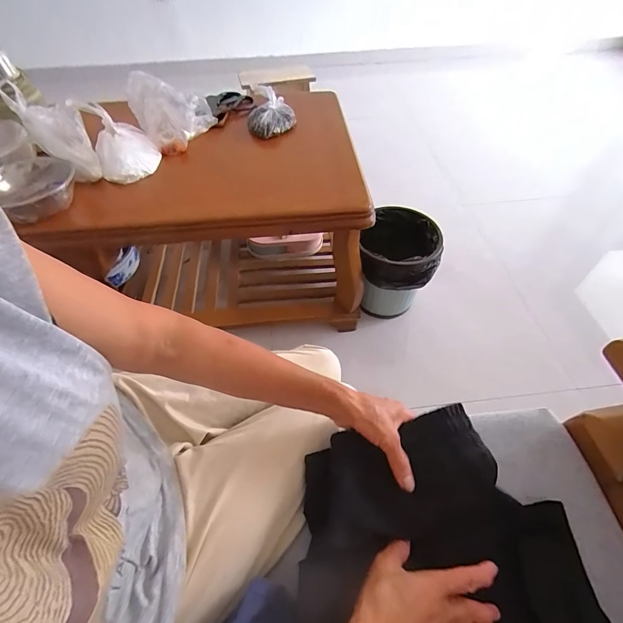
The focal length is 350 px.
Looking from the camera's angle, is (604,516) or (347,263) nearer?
(604,516)

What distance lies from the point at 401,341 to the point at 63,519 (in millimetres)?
887

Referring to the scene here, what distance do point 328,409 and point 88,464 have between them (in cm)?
21.3

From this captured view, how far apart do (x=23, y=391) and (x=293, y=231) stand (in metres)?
0.539

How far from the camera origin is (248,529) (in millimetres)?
349

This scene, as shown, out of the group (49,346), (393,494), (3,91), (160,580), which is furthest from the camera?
(3,91)

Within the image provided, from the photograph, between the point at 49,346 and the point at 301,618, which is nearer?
the point at 49,346

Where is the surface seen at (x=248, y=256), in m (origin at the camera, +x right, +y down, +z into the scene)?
(-0.198, -0.171, 1.088)

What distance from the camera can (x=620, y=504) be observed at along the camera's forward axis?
14.76 inches

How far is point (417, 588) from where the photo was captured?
1.005 feet

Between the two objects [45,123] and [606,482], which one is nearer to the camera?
[606,482]

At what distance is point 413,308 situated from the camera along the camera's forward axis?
1.097m

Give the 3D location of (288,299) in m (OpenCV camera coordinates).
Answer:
(-0.067, -0.037, 1.026)

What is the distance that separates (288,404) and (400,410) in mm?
129

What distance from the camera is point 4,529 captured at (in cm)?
20.1

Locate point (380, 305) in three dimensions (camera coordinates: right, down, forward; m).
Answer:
(0.195, -0.018, 0.984)

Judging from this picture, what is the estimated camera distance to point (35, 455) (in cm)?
20.4

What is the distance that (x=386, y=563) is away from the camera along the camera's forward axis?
0.328 metres

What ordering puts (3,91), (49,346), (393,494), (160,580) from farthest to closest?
(3,91), (393,494), (160,580), (49,346)

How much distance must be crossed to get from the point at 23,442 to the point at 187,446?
0.816ft

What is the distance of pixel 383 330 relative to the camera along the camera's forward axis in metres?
1.031

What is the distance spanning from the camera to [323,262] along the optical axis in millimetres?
1075

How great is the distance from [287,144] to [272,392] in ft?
2.283
